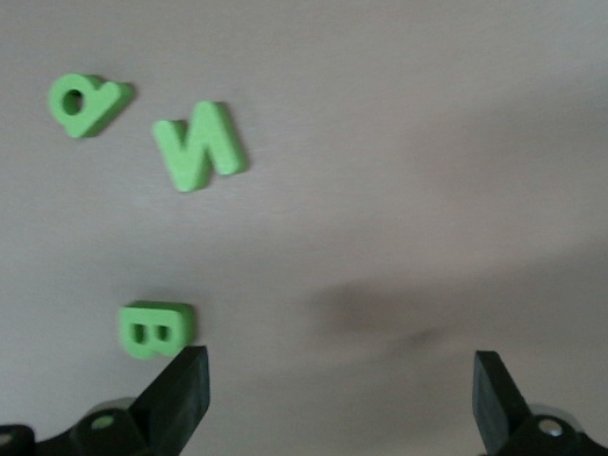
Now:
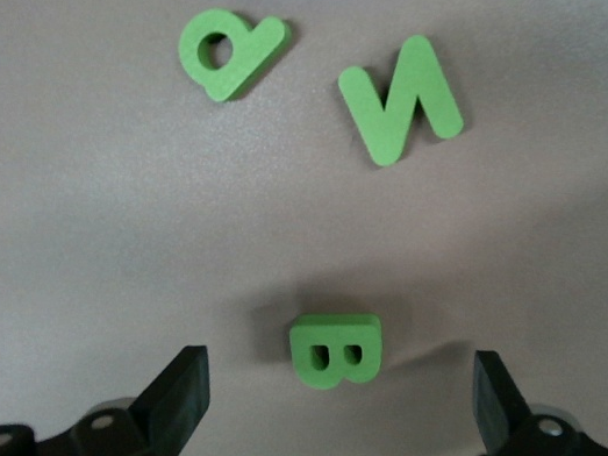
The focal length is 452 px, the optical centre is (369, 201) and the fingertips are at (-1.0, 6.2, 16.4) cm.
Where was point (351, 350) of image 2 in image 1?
[162, 329]
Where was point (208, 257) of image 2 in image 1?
[59, 253]
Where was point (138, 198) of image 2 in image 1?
[13, 205]
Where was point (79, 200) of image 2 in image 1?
out of view
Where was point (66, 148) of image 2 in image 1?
out of view
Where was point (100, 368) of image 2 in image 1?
out of view
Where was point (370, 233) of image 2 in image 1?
[176, 241]
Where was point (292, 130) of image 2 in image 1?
[126, 162]
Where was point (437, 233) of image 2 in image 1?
[223, 244]
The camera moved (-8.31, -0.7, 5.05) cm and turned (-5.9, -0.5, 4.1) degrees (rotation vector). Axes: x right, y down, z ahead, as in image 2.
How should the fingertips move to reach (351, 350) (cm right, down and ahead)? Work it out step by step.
In image 1: (162, 329)
Lens distortion: small
Without the rotation = (162, 329) rotated by (5.9, 0.5, -4.1) degrees = (180, 293)
Shift in x = 180 - 351 = -171 px
Pixels from centre = 180 - 369 = -189 px
Depth = (focal length · move right - pixels from centre · move ahead) / shift = (452 · (-8.31) - (-189) · 5.05) / (-171) = (-3756.12 - (-954.45)) / (-171) = -2801.67 / (-171) = 16.4 cm
Right of the camera = (x - centre x) · depth / focal length = (351 - 369) · 16.4 / 452 = -0.7 cm
Down from the camera = (y - centre y) · depth / focal length = (350 - 201) · 16.4 / 452 = 5.4 cm
From the fingertips = (right, down, depth) - fingertips = (-0.7, 5.4, 16.4) - (-1.0, 6.2, 16.4) = (0.3, -0.8, 0.0) cm
Between the fingers? yes
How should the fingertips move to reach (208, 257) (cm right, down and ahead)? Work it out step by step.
In image 1: (59, 253)
Lens distortion: small
Without the rotation = (59, 253) rotated by (5.9, 0.5, -4.1) degrees = (70, 228)
Shift in x = 70 - 208 = -138 px
Pixels from centre = 70 - 369 = -299 px
Depth = (focal length · move right - pixels from centre · move ahead) / shift = (452 · (-8.31) - (-299) · 5.05) / (-138) = (-3756.12 - (-1509.95)) / (-138) = -2246.17 / (-138) = 16.3 cm
Right of the camera = (x - centre x) · depth / focal length = (208 - 369) · 16.3 / 452 = -5.8 cm
Down from the camera = (y - centre y) · depth / focal length = (257 - 201) · 16.3 / 452 = 2.0 cm
From the fingertips = (right, down, depth) - fingertips = (-5.8, 2.0, 16.3) - (-1.0, 6.2, 16.4) = (-4.8, -4.2, -0.1) cm
Between the fingers? no
